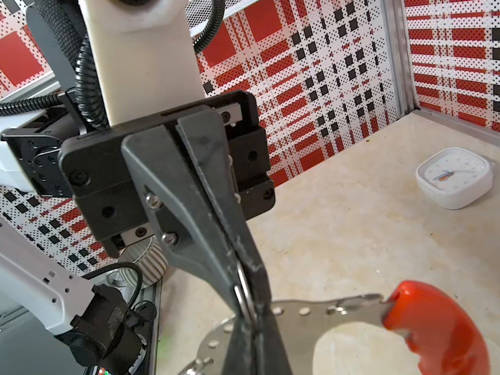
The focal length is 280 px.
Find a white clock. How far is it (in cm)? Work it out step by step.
Pixel: (456, 175)
Opposite edges: (439, 152), (472, 201)
Size in pixels = sqrt((472 - 439)^2 + (201 - 152)^2) = 59 px
Physical size ≈ 9.6 cm
Depth = focal length * physical size / size in pixels = 280 * 9.6 / 59 = 45.6 cm
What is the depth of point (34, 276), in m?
0.372
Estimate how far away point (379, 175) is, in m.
0.595
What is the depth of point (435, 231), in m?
0.446
